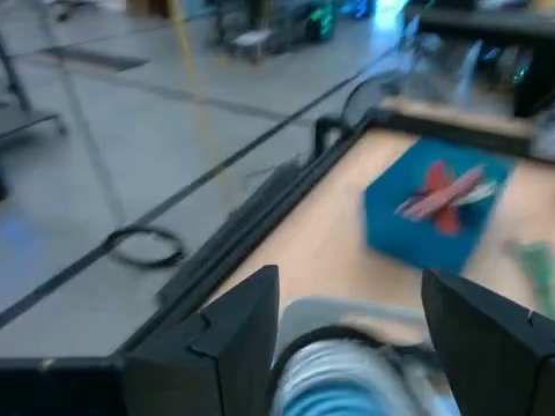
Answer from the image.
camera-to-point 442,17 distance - 0.91 m
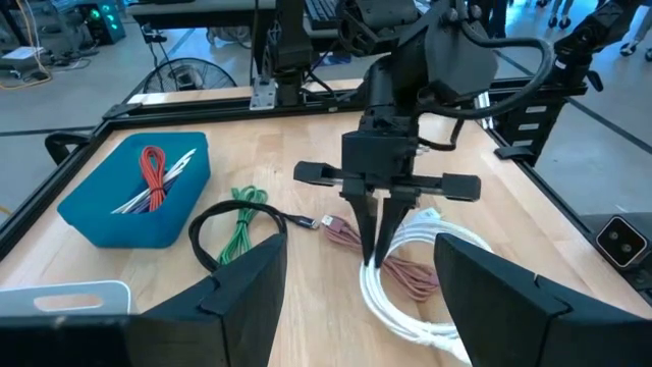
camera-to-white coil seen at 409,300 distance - 0.34 m
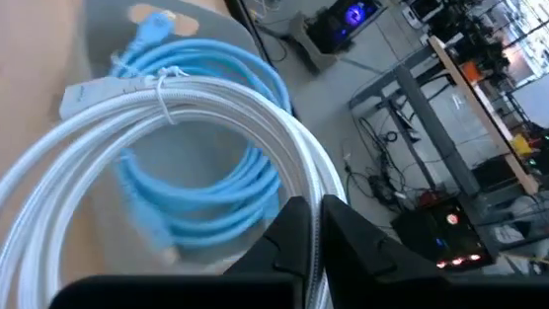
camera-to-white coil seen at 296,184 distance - 0.11 m
